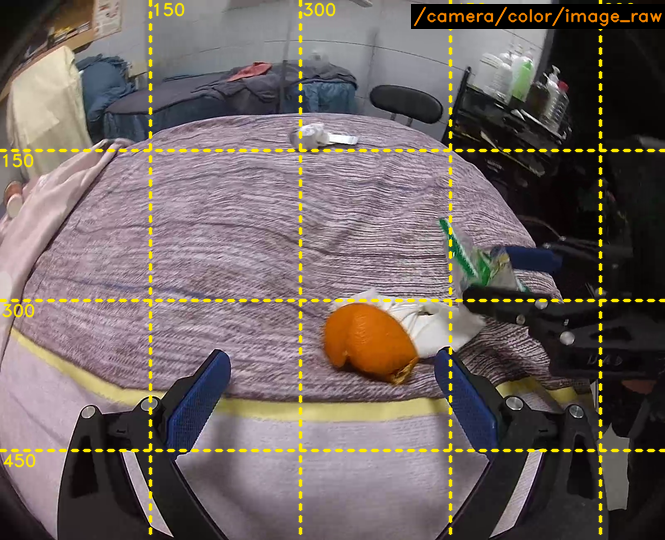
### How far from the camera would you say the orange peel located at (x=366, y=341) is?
0.12 meters

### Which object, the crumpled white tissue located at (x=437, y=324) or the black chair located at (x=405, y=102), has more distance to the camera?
the black chair

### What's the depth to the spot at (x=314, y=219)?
0.24 meters

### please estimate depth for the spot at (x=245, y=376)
0.12 meters

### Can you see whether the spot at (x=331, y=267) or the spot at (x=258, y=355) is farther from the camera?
the spot at (x=331, y=267)

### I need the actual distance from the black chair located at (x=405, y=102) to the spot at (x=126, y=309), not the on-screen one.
1.08 meters

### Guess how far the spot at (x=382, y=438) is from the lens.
0.11 meters

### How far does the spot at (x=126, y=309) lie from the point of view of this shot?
0.15 meters

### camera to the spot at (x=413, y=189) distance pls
0.26 meters

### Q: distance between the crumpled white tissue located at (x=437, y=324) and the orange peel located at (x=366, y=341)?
0.06 meters

